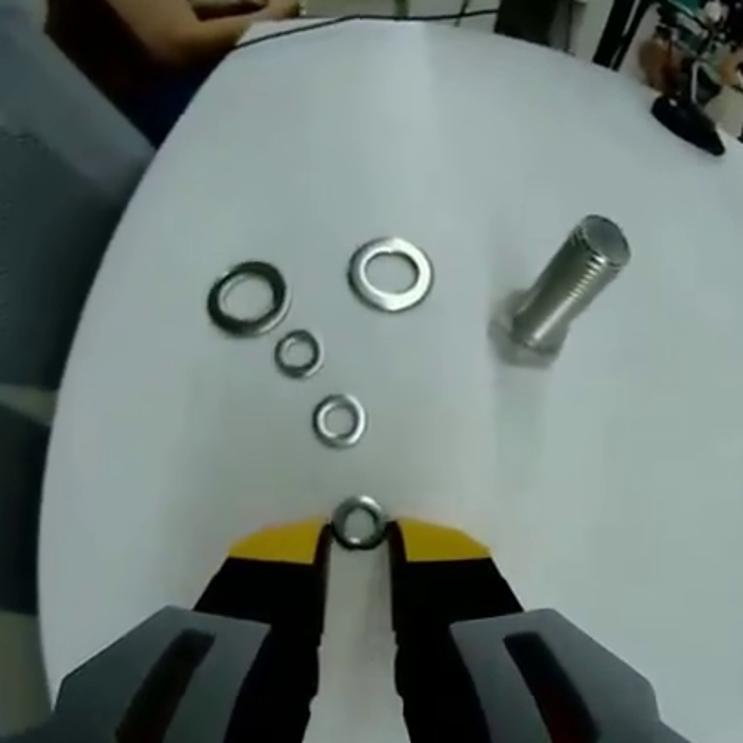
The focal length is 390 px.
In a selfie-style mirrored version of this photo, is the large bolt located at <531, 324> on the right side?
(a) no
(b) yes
a
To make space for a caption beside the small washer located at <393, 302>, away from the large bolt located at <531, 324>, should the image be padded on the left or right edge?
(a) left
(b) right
a
